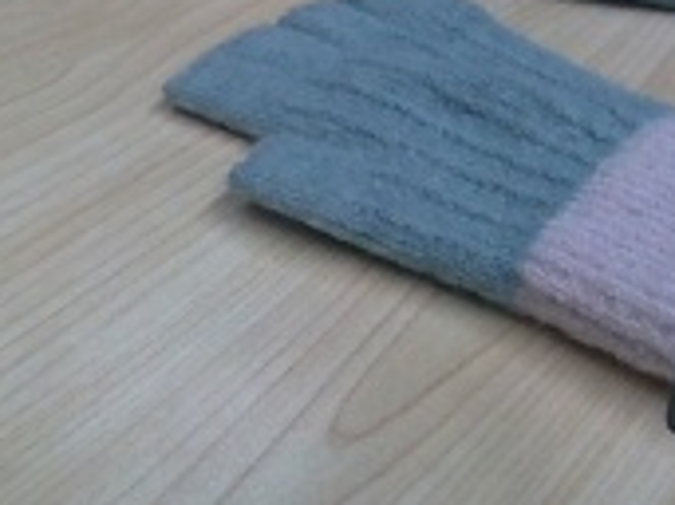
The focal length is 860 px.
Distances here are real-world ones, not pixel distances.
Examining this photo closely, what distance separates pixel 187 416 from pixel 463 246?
0.066 meters

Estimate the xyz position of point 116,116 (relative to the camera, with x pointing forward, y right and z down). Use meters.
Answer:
(0.220, -0.058, -0.036)

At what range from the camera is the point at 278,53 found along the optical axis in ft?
0.766

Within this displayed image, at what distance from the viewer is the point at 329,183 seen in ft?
0.624

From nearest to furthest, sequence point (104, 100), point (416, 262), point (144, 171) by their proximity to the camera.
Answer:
point (416, 262) → point (144, 171) → point (104, 100)

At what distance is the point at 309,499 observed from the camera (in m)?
0.144

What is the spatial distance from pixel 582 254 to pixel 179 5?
0.156 meters

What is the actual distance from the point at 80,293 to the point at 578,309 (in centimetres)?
9.7

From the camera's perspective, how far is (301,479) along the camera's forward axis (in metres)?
0.147

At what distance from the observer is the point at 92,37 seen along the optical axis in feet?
0.818

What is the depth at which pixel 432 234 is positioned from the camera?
7.20 inches

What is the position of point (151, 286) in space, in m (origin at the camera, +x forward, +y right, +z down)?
(0.175, -0.039, 0.007)

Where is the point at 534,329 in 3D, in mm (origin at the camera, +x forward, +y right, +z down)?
(182, 38, 15)

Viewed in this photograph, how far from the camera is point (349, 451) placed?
152 millimetres

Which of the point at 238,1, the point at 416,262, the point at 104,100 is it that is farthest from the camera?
the point at 238,1

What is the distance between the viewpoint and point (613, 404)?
0.170m

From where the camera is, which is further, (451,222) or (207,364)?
(451,222)

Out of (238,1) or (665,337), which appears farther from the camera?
(238,1)

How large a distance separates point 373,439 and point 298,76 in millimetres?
107

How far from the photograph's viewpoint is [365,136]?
0.207 metres

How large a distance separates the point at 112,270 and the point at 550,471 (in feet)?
0.301

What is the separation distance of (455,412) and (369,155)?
0.214 feet
